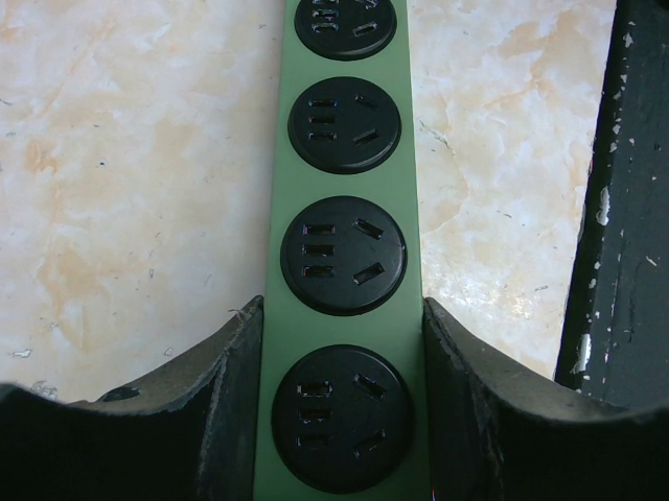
Sliding the plug seen at (345, 124) over to the socket seen at (342, 402) would move it in the image in this vertical direction: down.
The way the green power strip seen at (302, 329) must go, vertically in the frame, to land at the plug seen at (345, 124) is up.
